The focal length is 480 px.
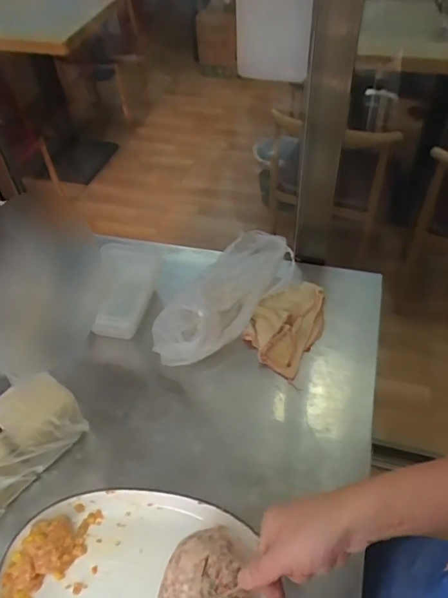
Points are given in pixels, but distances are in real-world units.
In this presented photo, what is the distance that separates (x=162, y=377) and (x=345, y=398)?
290 mm

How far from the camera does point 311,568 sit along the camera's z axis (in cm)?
40.0

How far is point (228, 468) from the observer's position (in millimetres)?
636

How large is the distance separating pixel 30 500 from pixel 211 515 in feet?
0.843

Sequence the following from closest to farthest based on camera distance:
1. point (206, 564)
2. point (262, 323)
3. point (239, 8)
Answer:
point (206, 564) → point (239, 8) → point (262, 323)

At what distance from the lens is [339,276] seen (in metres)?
0.898

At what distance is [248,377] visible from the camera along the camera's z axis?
2.458 feet

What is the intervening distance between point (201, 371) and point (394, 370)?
1.147 meters

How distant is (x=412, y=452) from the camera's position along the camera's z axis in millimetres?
1472

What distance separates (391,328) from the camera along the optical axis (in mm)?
1811

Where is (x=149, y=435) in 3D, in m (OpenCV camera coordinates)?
(-0.107, 0.197, 0.687)

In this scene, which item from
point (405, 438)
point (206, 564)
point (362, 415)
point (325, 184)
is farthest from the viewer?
point (405, 438)

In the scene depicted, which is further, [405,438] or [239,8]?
[405,438]

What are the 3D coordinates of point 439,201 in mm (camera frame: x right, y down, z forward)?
(685, -309, 1509)

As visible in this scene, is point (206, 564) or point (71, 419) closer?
point (206, 564)

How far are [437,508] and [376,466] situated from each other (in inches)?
46.32

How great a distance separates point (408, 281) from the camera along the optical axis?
6.656 feet

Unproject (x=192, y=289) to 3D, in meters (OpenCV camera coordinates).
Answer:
(-0.051, -0.015, 0.766)

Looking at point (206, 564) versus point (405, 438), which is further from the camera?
point (405, 438)

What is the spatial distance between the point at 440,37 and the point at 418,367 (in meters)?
1.329

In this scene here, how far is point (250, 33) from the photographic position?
64.8 centimetres

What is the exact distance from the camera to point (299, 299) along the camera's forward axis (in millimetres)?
822

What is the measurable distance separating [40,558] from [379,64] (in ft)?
6.087
